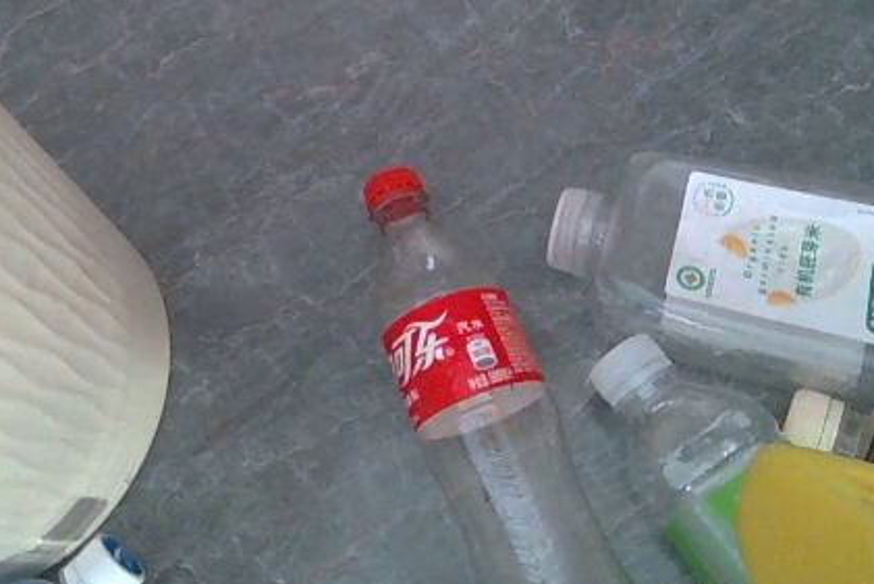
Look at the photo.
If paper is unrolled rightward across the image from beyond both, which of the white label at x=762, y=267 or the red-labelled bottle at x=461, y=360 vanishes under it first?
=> the red-labelled bottle
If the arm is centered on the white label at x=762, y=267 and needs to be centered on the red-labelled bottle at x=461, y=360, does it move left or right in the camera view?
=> left
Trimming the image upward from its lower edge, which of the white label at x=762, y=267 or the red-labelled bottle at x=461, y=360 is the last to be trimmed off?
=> the white label
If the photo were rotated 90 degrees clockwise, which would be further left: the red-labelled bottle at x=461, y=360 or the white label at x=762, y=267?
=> the red-labelled bottle
